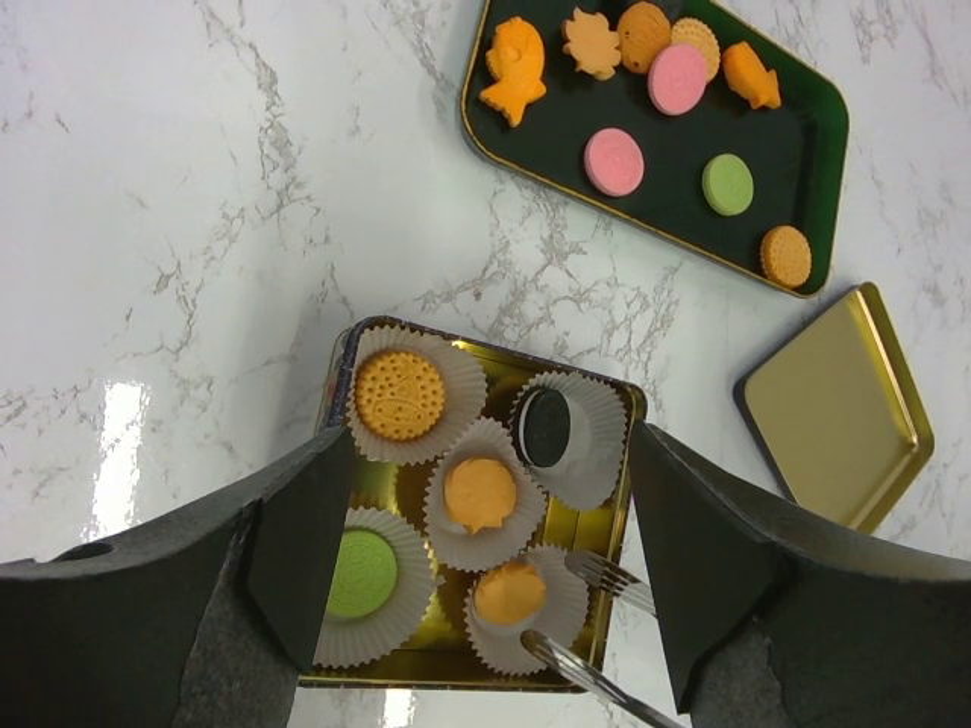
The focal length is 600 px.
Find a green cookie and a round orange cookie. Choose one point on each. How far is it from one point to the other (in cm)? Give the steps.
Green cookie: at (725, 178), depth ~ 42.9 cm
Round orange cookie: at (399, 387), depth ~ 31.7 cm
Gap in the image plane ~ 26.4 cm
Depth gap = 42.9 - 31.7 = 11.2 cm
Straight-line distance = sqrt(gap in the image plane**2 + depth gap**2) = sqrt(26.4**2 + 11.2**2) = 28.7 cm
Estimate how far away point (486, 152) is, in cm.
34.1
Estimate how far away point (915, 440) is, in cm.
52.5
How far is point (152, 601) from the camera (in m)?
0.06
